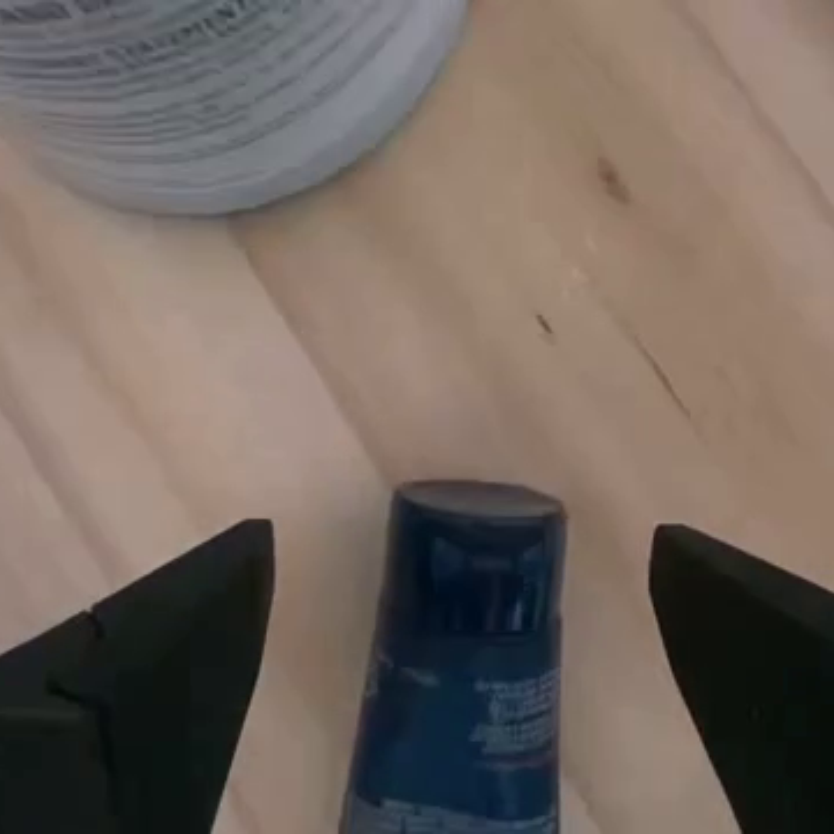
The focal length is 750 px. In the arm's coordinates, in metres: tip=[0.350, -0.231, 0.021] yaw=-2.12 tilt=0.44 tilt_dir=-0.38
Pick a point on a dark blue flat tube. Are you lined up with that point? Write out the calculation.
Dark blue flat tube: at (459, 672)
Where the gripper would land: (479, 549)
Error right in the image ≈ -0.003 m
Error up in the image ≈ -0.018 m
Image right, in the arm's axes = (cos(yaw), sin(yaw)) = (cos(-2.12), sin(-2.12)) = (-0.522, -0.853)
Image up, in the arm's axes = (-sin(yaw), cos(yaw)) = (0.853, -0.522)
Move = error right × image right + error up × image up = -0.003 × (-0.522, -0.853) + (-0.018) × (0.853, -0.522) = (-0.014, 0.012) m
New position = tip + move = (0.350, -0.231) + (-0.014, 0.012) = (0.336, -0.219) m
Distance to move = √((-0.014)² + 0.012²) = 0.018 m
Lined up (within 0.02 m)? 0.018 < 0.02, so yes
